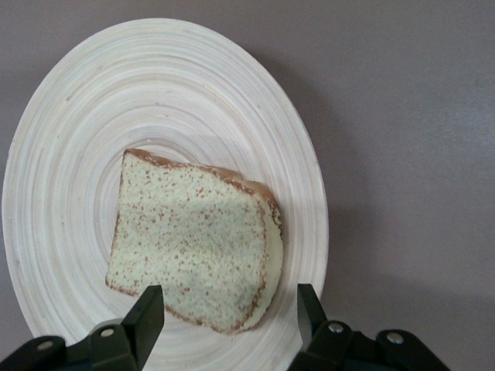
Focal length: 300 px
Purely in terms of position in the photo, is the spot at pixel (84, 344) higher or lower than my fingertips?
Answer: lower
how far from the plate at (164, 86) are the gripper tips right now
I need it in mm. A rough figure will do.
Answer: ~160mm
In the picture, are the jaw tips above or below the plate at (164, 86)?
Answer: below
